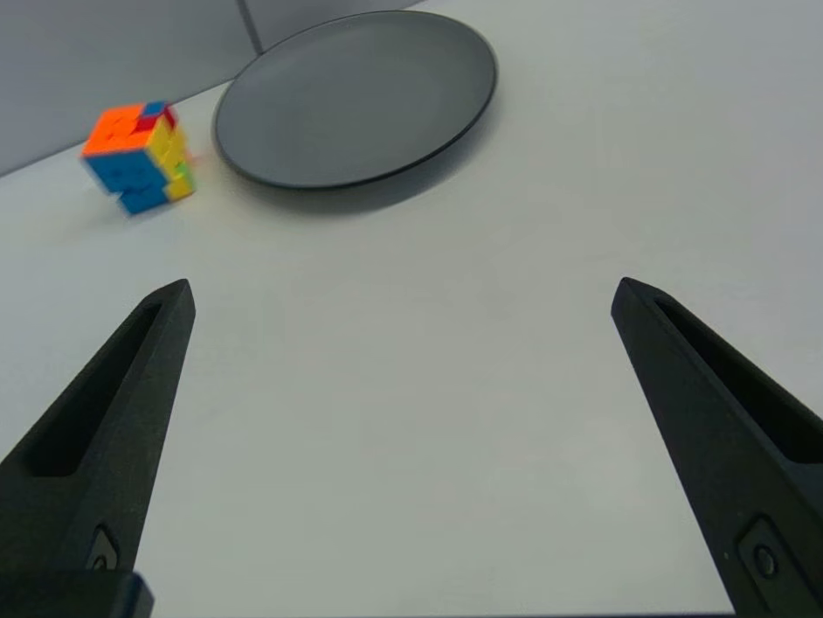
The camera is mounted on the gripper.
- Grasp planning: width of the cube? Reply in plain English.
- Roughly 7.1 centimetres.
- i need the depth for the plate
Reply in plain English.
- It's 45.7 centimetres away.
